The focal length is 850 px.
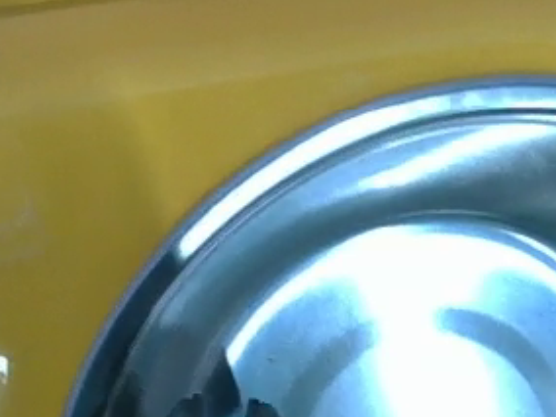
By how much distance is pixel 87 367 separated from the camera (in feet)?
0.395

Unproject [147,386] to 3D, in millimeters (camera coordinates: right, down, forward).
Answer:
(-21, 28, 131)

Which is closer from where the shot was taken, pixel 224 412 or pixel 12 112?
pixel 12 112

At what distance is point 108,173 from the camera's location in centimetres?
12.5

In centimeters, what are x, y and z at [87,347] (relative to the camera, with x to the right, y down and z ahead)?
(-2.9, 2.1, 12.6)

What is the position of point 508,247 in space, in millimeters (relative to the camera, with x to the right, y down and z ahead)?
(41, 7, 154)

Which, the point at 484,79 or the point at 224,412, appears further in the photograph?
the point at 224,412

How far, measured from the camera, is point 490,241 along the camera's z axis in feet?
0.504

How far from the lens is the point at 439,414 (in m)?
0.158

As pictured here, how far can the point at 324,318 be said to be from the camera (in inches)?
5.98

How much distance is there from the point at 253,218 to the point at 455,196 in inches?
1.52

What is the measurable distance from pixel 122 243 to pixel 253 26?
0.038 meters

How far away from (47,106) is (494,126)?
0.066 meters

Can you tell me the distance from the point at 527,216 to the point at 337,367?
0.139 feet

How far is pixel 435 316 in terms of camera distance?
15.5 centimetres

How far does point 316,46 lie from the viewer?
12.9cm

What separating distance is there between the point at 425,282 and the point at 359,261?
0.043ft

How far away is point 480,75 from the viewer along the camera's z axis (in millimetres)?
127

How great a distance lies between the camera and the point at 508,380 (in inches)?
6.27

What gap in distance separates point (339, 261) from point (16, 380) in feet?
0.193
